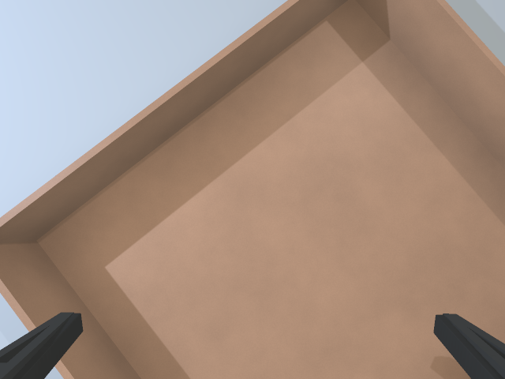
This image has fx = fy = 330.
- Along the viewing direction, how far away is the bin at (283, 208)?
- 9.4 inches
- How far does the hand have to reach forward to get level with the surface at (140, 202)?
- 5.4 inches
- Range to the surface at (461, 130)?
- 9.8 inches
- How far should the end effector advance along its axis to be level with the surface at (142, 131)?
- 4.4 inches
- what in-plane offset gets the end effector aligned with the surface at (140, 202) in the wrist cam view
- left: 3.3 inches; up: 0.1 inches
